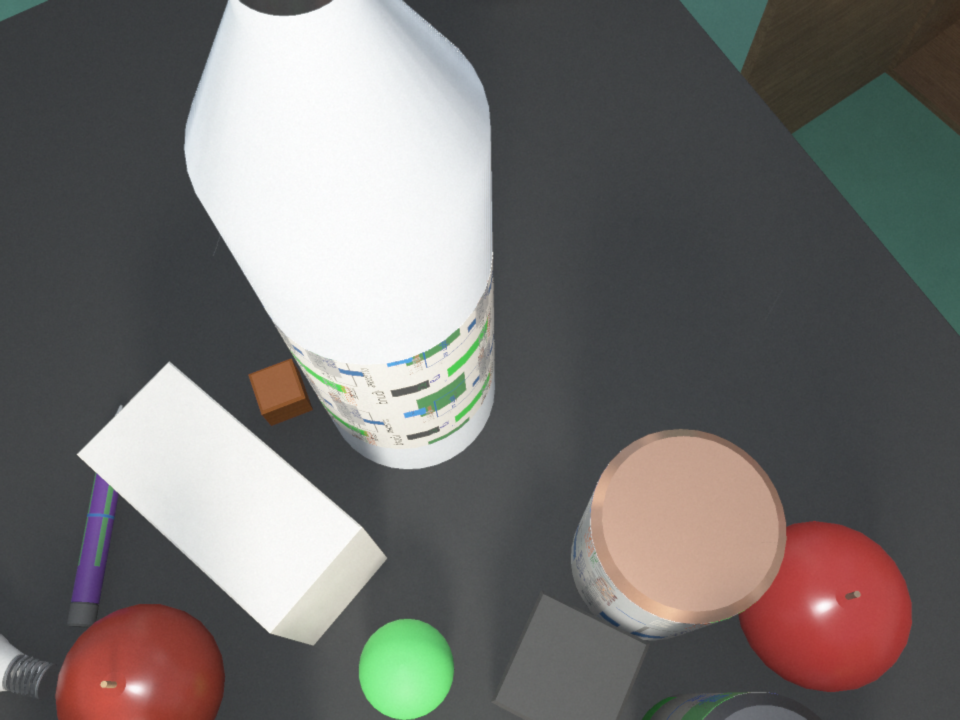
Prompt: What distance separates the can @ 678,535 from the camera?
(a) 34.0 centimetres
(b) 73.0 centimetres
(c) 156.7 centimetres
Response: a

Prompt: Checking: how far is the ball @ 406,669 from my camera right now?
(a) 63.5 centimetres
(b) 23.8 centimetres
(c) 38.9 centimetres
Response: c

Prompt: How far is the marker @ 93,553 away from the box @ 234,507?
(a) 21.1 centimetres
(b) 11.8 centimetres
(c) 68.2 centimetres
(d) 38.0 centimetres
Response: b

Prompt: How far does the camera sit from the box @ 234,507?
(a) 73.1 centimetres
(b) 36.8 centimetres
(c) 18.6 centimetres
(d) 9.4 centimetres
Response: b

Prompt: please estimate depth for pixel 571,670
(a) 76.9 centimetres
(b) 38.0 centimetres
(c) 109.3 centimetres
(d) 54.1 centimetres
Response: b

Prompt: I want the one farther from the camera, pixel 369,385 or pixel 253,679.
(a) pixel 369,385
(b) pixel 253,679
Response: b

